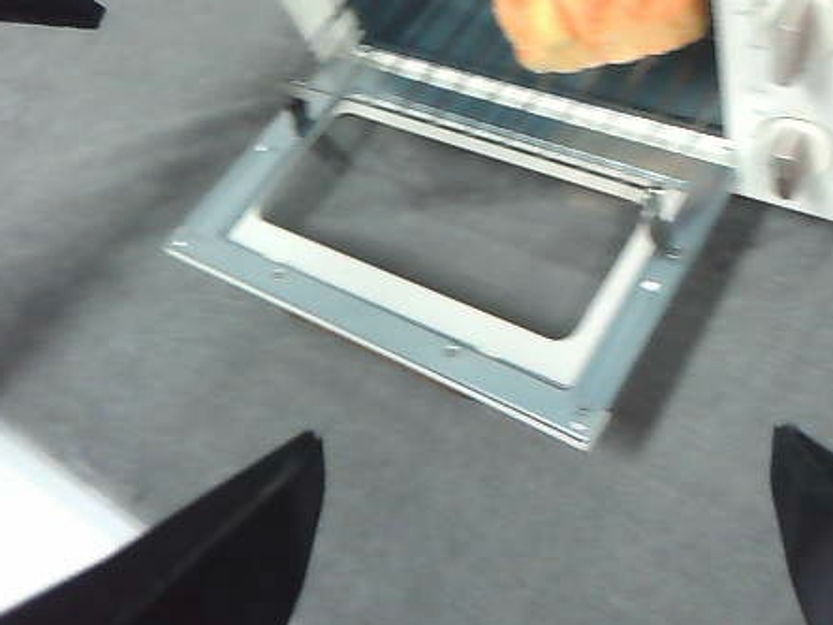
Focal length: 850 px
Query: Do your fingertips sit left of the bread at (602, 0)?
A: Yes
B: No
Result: A
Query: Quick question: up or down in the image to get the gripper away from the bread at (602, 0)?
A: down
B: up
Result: A
